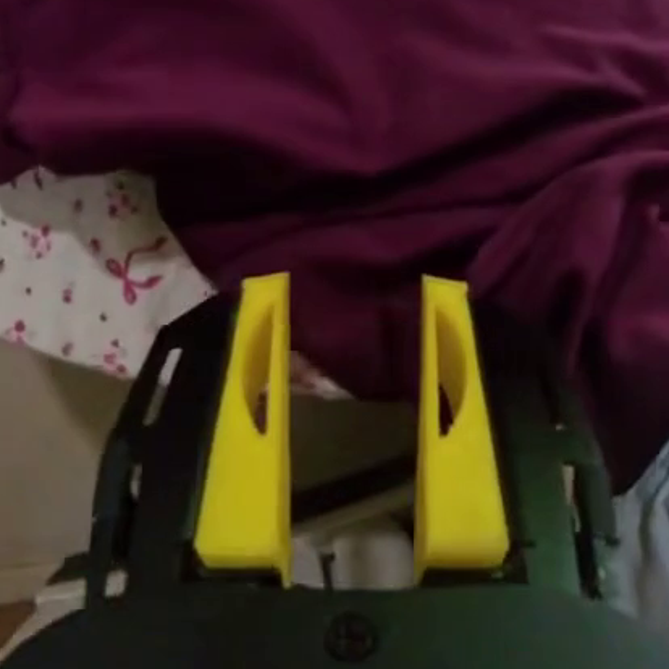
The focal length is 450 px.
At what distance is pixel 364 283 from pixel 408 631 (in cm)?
17.7

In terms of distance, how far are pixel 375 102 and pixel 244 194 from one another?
8.4 cm

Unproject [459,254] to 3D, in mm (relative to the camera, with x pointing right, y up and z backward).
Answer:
(63, 39, -219)

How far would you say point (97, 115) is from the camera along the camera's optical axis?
6.50 inches

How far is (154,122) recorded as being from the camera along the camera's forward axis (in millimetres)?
169

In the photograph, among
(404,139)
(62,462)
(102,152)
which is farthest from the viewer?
(62,462)

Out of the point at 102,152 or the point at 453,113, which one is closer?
the point at 102,152

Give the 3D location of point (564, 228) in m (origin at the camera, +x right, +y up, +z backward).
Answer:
(0.107, 0.048, -0.191)

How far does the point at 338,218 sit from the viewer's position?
0.21 metres

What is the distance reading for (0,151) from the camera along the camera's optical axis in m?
0.18

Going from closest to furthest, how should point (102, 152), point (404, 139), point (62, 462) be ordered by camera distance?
point (102, 152) < point (404, 139) < point (62, 462)

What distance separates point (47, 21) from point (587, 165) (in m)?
0.31

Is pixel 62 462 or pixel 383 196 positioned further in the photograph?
pixel 62 462

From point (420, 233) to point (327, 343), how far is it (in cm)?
7.0

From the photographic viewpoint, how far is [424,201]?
21.7 cm

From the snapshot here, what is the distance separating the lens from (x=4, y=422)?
1.00 metres

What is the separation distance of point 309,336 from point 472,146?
0.435 ft

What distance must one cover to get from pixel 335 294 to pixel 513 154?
12.4 cm

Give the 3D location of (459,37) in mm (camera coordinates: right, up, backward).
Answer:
(71, 167, -217)

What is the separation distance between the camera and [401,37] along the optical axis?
0.21m

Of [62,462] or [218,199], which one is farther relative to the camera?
[62,462]

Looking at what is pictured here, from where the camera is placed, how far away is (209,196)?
8.03 inches

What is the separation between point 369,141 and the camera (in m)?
0.21
